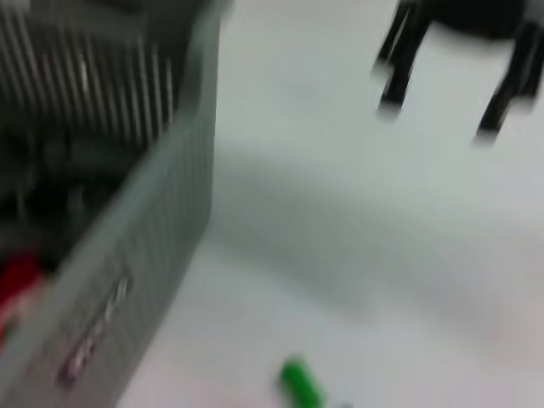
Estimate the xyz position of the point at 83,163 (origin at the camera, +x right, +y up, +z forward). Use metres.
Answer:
(-0.134, 0.032, 0.383)

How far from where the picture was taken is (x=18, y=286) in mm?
322

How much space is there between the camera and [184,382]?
0.307 metres

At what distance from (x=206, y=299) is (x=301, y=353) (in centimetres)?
7.0

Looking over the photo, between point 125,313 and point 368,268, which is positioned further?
point 368,268

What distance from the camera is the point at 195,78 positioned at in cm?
23.4

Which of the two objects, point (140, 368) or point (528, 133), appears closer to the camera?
point (140, 368)

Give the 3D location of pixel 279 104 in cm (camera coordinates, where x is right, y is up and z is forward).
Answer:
(1.1, 9.0, 45.3)

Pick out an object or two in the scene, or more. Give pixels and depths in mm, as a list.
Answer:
- grey-green storage bin (144, 229): 243 mm
- green block (302, 383): 305 mm

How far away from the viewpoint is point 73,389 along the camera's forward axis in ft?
0.739

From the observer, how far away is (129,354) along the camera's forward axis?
11.26 inches

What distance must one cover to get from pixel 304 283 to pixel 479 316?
0.117 metres

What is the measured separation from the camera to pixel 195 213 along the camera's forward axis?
332 mm

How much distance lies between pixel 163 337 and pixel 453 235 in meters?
0.218

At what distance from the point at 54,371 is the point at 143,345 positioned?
0.360 feet

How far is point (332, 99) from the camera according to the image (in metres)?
0.462

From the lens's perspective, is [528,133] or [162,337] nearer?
[162,337]

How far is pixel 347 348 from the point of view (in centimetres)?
32.6
